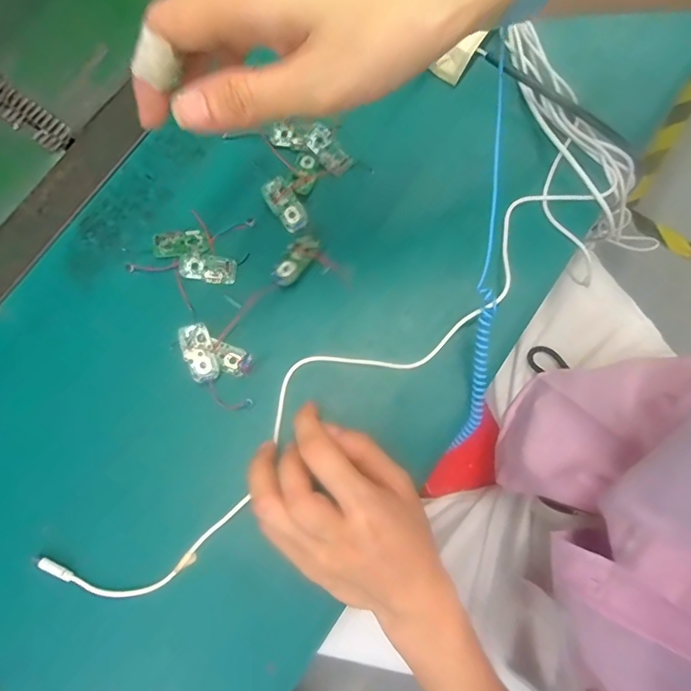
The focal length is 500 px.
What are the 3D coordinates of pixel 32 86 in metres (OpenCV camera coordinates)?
(-0.234, -0.193, 0.378)

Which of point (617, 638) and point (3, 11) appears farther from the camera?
point (3, 11)

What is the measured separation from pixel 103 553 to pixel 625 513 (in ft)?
1.022

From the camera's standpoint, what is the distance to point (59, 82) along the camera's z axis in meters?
0.379

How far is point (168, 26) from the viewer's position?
0.195 m

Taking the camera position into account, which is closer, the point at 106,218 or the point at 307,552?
the point at 307,552

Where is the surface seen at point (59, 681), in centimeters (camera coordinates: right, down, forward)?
(-17.1, 20.2, 29.5)

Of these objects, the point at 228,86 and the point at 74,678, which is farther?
the point at 74,678

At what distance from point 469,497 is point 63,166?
1.642 feet

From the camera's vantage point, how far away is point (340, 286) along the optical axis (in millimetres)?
350

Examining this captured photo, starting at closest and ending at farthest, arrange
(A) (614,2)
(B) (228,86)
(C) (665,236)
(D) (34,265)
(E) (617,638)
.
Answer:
(B) (228,86) → (A) (614,2) → (E) (617,638) → (D) (34,265) → (C) (665,236)

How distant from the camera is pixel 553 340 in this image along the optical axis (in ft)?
1.724

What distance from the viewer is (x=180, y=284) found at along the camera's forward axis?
34.3 cm

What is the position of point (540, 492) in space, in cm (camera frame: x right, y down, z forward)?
(17.1, 12.9, 43.0)

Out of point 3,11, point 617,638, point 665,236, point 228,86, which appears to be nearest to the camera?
point 228,86

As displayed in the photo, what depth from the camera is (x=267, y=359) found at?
0.337m

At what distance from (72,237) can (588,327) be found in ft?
1.577

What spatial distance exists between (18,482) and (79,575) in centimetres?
7.2

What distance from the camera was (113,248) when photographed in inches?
13.83

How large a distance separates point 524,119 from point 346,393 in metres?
0.239

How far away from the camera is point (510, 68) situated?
1.173 ft

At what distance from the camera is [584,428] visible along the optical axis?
1.401 ft

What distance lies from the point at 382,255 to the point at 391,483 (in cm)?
15.8
